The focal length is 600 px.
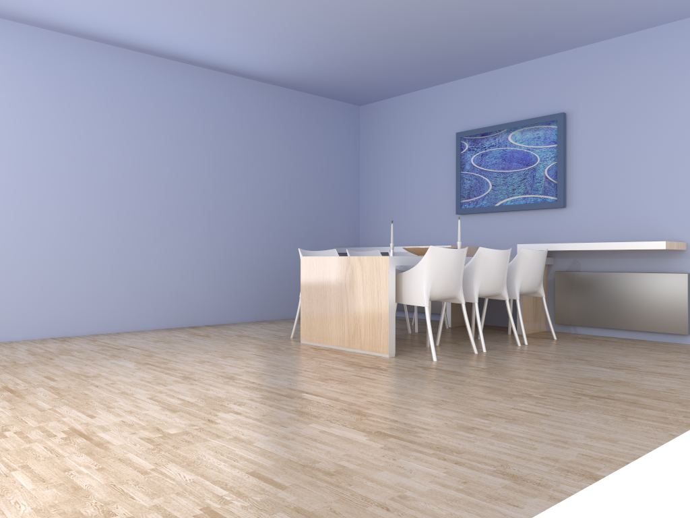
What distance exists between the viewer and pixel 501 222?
6.25 meters

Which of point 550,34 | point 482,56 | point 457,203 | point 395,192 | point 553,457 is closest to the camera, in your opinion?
point 553,457

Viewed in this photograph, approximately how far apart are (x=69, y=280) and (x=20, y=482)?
3831mm

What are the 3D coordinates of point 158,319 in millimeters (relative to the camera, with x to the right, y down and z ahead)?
(-1847, 598, 5924)

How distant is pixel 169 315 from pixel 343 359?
2547mm

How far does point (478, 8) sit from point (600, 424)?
3510mm

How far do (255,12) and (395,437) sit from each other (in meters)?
3.81

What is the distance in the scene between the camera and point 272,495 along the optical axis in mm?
1753

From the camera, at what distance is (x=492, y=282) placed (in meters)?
4.68

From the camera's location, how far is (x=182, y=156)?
6100mm

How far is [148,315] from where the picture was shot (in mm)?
5855

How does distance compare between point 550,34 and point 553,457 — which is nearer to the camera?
point 553,457

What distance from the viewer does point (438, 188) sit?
270 inches

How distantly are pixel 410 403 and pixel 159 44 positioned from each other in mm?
4326

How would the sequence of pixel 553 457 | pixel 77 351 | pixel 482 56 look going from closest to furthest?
pixel 553 457, pixel 77 351, pixel 482 56

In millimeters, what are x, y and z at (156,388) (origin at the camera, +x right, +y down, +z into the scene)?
(-1012, 694, 3212)

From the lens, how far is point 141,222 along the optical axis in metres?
5.80

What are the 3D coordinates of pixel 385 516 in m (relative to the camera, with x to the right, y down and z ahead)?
(0.11, 0.69, 1.61)

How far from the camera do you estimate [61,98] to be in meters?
5.31

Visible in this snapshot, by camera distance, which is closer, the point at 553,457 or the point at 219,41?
the point at 553,457

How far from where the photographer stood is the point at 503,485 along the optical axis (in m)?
1.83

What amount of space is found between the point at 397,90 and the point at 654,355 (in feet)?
13.7
